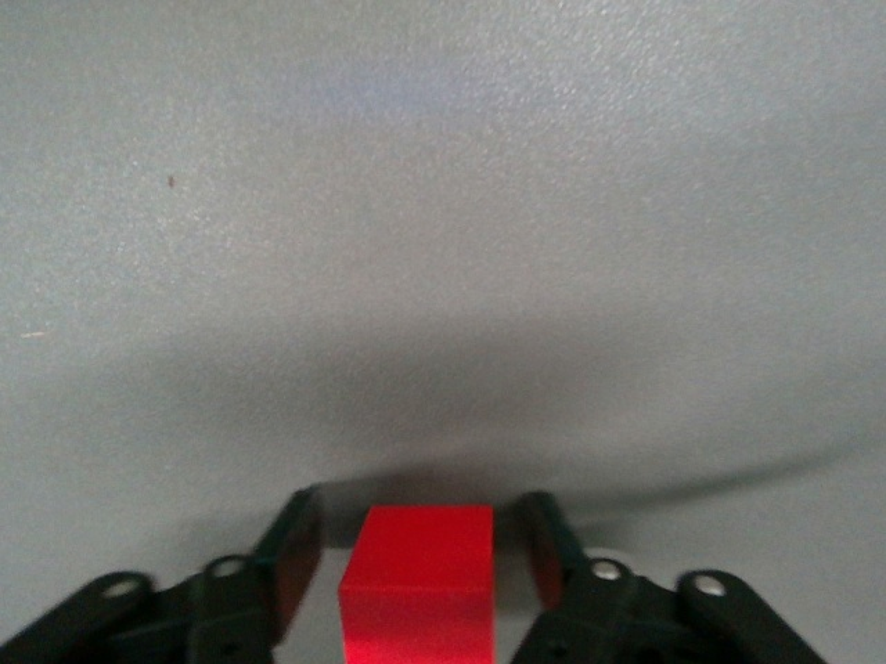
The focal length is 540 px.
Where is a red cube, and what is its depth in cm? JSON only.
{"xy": [417, 578], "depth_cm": 11.8}
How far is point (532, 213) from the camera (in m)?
0.130
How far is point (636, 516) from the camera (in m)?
0.145
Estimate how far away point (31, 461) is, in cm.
15.2
